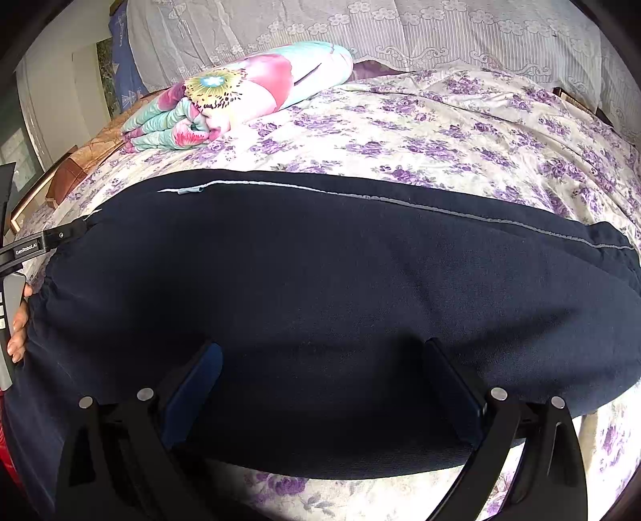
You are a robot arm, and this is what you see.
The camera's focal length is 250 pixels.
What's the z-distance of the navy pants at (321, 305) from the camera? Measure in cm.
Approximately 12.3 cm.

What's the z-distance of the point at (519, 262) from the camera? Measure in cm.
The point at (519, 262) sits about 12.5 cm away.

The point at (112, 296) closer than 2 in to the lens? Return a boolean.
false

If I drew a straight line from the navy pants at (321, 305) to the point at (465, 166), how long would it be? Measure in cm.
It comes to 22.3 cm.

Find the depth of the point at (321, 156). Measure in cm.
23.4 cm, roughly.

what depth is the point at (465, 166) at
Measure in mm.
Roughly 216 mm.

